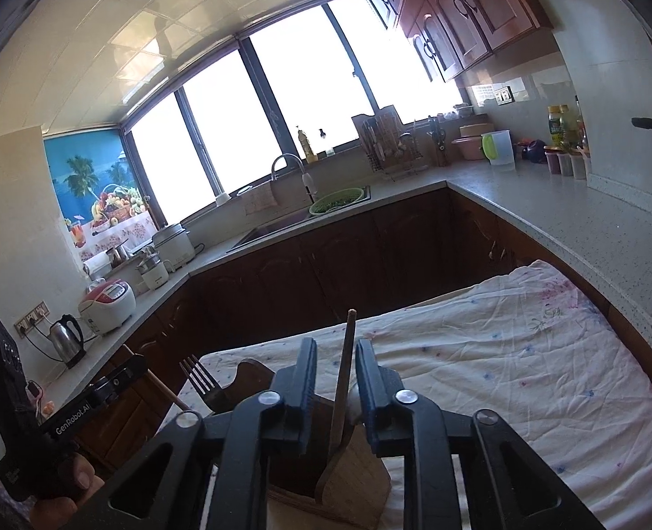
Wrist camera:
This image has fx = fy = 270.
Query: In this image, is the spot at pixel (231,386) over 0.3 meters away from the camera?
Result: no
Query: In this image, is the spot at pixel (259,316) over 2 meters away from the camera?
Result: no
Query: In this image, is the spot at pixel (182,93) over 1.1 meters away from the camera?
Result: yes
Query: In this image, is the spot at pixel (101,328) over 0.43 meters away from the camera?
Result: yes
